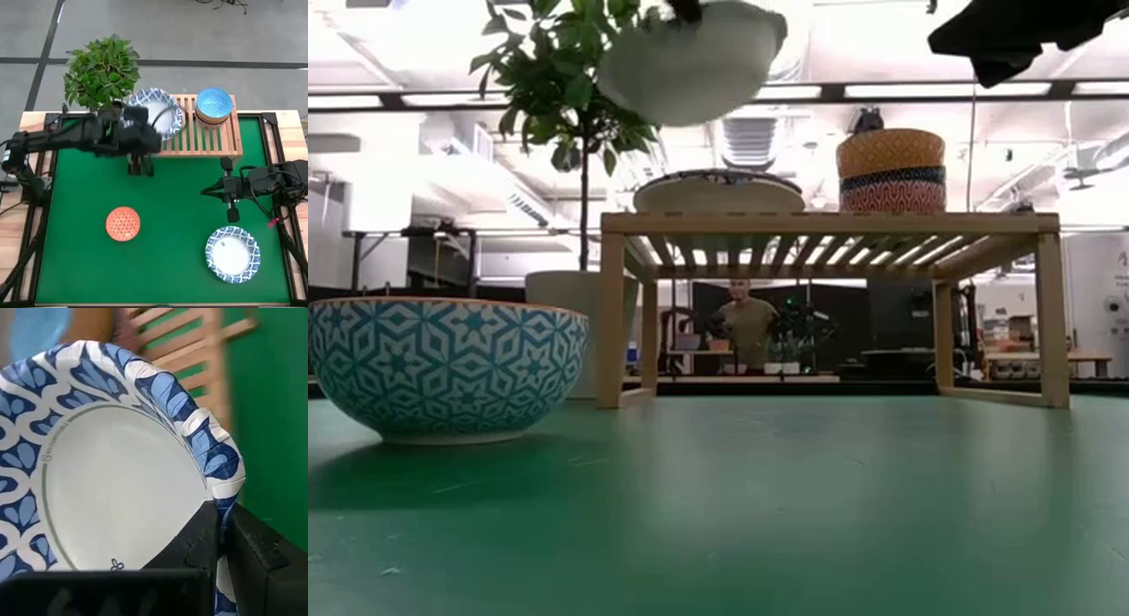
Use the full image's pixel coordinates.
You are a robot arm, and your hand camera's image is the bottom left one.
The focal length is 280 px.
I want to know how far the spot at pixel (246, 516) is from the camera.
8.6 centimeters.

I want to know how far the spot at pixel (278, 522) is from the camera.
38.3 centimeters.

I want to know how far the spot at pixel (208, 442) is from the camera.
9.7 centimeters.

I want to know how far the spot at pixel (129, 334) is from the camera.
32.1 centimeters.

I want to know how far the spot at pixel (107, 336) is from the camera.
30.1 centimeters.

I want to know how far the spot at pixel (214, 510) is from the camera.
9.2 centimeters.

